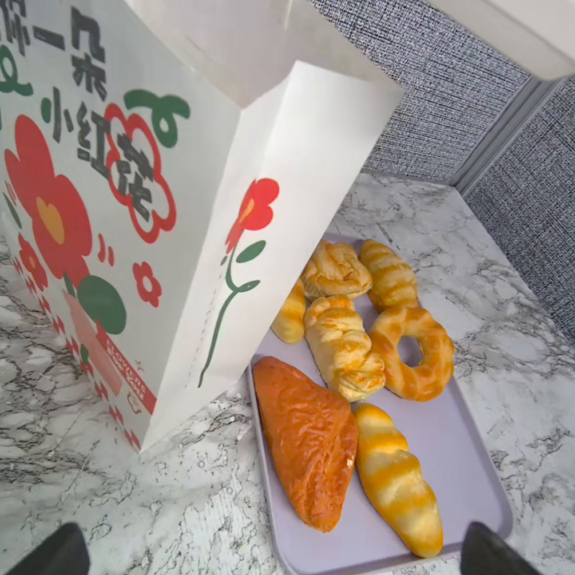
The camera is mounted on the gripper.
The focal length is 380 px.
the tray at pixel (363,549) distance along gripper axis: 0.152 meters
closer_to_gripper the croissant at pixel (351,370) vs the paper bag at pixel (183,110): the paper bag
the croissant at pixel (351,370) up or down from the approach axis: down
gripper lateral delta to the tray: right: 0.081 meters
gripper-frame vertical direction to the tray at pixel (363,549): down
